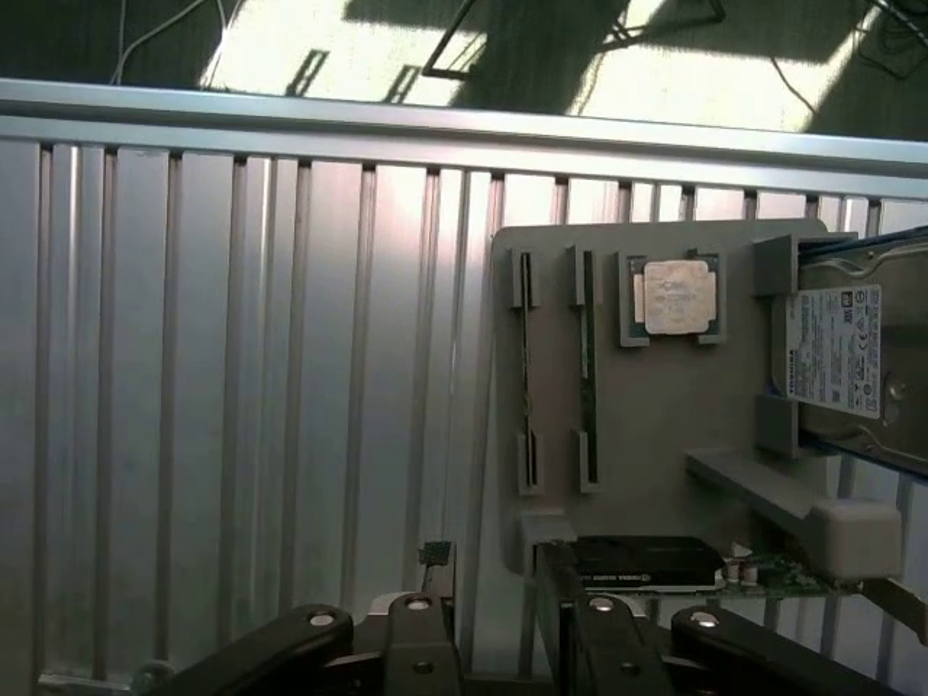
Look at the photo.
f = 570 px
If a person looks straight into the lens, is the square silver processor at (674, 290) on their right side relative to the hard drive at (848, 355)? Yes.
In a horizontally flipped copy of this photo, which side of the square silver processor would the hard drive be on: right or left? Left.
